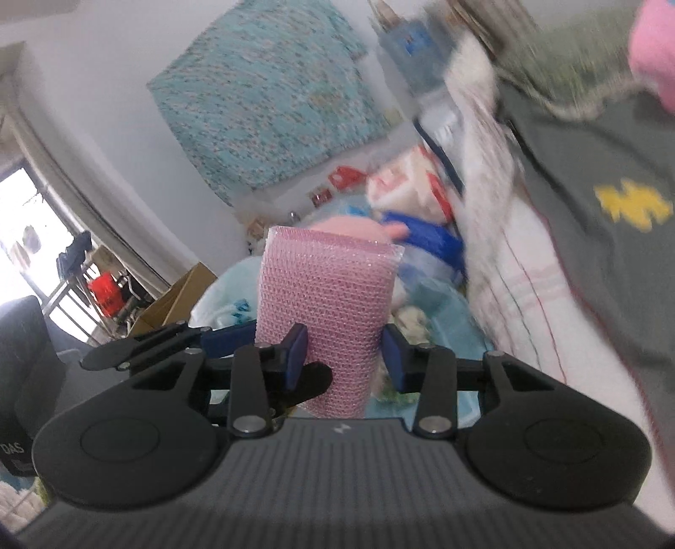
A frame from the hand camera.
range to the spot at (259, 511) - 3.6cm
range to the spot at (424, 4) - 115.5cm
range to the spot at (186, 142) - 180.7cm
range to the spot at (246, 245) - 217.8cm
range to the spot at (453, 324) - 22.4cm
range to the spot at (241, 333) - 16.9cm
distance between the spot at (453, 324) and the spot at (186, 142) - 214.6cm
